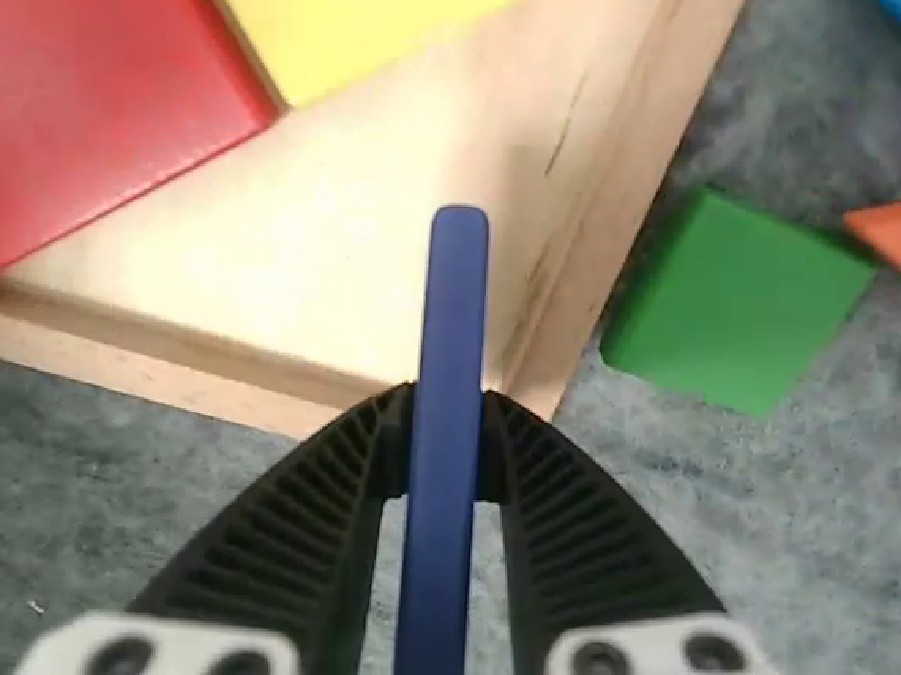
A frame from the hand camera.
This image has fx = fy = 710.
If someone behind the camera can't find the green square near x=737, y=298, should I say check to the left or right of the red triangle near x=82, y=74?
right
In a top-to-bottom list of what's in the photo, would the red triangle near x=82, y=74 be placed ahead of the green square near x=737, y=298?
yes
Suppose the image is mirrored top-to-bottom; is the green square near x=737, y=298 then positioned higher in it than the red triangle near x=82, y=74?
yes
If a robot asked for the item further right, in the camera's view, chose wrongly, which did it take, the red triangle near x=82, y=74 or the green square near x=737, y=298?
the red triangle
